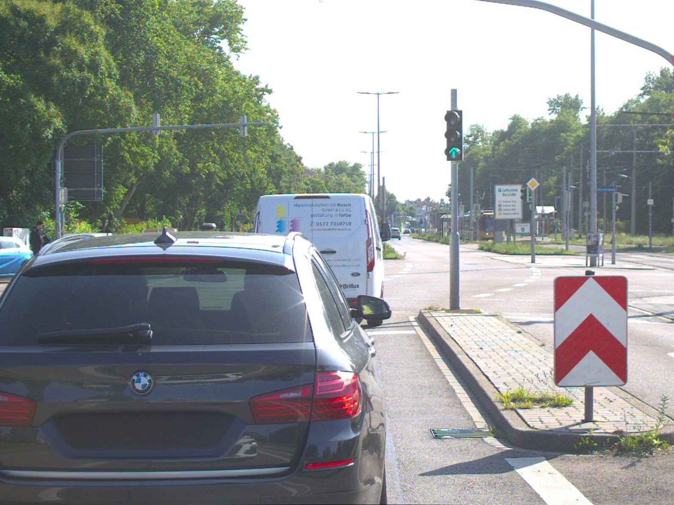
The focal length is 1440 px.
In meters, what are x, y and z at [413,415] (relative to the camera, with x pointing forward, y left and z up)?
(11.39, -0.60, -1.28)

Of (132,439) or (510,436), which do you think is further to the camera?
(510,436)

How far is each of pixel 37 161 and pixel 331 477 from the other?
52592 mm

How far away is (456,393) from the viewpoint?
12.9 m

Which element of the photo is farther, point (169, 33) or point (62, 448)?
point (169, 33)

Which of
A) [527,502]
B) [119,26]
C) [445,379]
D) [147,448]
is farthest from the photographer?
[119,26]

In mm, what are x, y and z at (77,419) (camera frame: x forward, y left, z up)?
(5232, 941, -601)

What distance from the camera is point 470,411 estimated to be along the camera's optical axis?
1162cm

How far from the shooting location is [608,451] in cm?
943

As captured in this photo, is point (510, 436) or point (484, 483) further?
point (510, 436)

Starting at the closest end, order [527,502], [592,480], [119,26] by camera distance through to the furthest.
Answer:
[527,502] → [592,480] → [119,26]

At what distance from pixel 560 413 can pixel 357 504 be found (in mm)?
4975

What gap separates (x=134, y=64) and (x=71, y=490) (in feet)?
204

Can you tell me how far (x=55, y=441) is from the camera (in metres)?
5.25

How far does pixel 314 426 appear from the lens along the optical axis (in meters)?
5.33

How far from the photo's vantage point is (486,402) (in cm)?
1228

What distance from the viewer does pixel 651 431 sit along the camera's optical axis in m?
9.64

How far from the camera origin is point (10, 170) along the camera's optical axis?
5870cm

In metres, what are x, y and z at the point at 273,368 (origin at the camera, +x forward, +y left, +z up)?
(5.27, 0.23, -0.42)

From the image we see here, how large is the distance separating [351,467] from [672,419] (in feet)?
19.1

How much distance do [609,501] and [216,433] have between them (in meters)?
3.33

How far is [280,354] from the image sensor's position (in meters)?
5.31

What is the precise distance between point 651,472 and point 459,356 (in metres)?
7.37
